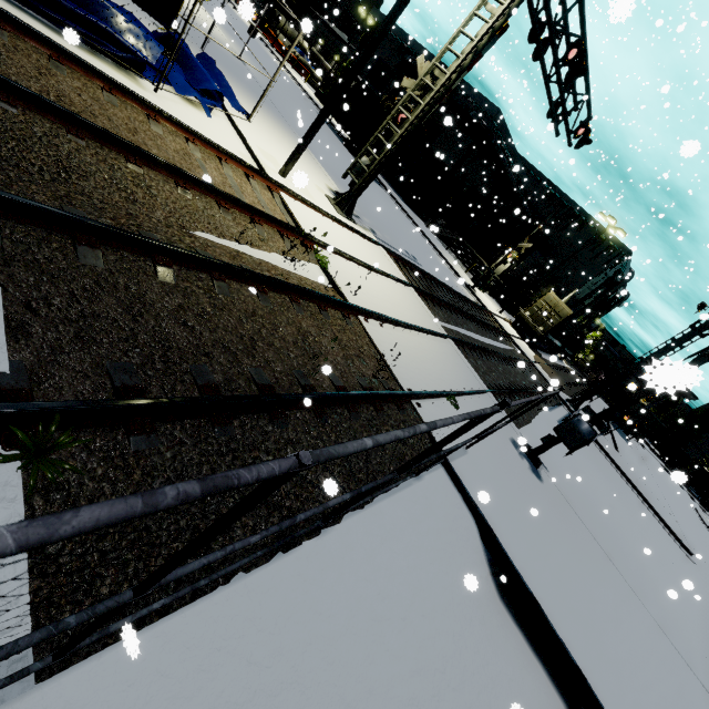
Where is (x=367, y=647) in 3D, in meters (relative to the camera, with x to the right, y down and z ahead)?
(0.11, 2.50, 3.03)

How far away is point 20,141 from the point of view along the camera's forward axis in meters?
3.86

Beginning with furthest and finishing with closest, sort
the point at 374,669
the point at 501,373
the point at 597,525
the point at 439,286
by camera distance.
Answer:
the point at 439,286
the point at 501,373
the point at 597,525
the point at 374,669

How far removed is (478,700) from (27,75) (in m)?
9.19

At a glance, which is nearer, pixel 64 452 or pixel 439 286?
pixel 64 452

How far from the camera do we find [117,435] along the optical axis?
8.42ft

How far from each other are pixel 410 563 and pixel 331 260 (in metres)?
6.43

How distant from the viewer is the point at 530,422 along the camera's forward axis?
1327cm

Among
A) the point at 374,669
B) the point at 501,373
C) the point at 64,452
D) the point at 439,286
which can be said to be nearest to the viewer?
the point at 64,452

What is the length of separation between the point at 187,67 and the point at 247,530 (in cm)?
1254

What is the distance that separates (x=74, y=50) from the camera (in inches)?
252

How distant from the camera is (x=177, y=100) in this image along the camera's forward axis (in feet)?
28.0

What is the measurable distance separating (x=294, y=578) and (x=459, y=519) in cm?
325

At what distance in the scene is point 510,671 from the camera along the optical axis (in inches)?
174

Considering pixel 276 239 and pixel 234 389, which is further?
pixel 276 239

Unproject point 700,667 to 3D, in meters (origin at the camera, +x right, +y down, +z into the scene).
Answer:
(8.85, 8.00, 9.06)

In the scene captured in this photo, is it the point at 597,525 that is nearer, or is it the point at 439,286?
the point at 597,525

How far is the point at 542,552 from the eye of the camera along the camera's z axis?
625 centimetres

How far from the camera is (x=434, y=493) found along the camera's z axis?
17.4 feet

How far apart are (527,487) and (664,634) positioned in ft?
14.9

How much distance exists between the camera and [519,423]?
11.9 meters

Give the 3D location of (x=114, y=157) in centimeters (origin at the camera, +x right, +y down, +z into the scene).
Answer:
(-326, -268, 482)

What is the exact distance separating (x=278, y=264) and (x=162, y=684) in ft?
19.1
